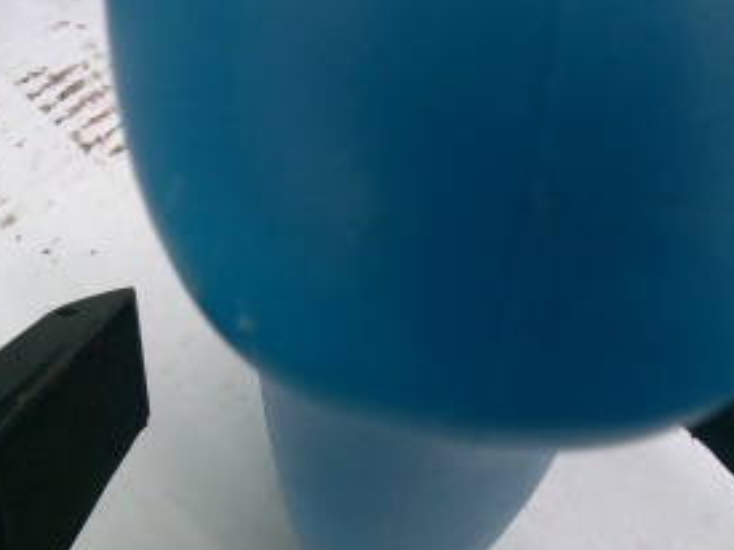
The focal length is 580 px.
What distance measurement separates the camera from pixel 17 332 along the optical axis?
0.188m

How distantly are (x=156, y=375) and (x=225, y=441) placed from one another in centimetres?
3.2

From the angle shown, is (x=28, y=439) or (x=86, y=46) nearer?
(x=28, y=439)

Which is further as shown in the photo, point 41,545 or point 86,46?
point 86,46

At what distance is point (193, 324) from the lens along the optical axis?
0.191 metres

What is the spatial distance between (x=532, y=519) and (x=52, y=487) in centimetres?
13.2

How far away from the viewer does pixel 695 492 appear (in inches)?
6.55

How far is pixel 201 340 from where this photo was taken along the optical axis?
0.617 feet

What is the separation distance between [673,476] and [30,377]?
0.170 m

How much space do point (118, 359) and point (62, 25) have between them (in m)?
0.254

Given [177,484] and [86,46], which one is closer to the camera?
[177,484]

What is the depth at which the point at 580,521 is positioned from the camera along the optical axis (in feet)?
0.530

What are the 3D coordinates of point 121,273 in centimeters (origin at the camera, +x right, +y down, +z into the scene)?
(-8.6, 0.0, 20.1)

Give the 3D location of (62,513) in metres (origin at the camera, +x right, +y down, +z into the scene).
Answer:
(-0.038, 0.030, 0.071)

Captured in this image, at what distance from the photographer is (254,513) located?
0.526ft

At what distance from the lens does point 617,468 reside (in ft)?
0.557

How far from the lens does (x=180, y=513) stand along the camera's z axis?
16.0 centimetres
